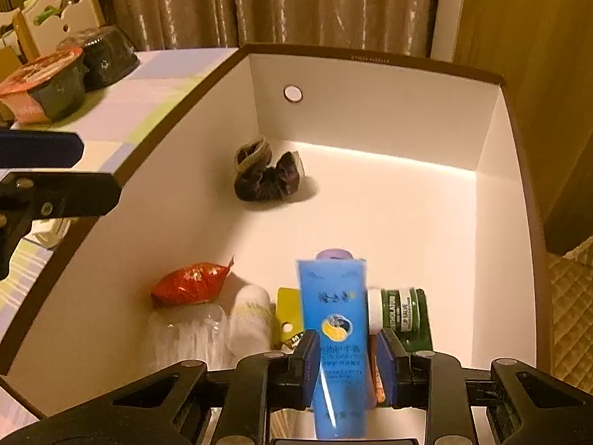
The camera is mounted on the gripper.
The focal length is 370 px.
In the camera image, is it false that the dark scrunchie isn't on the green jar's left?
yes
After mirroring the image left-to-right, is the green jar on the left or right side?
left
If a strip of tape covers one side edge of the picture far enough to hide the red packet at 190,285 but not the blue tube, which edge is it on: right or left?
left
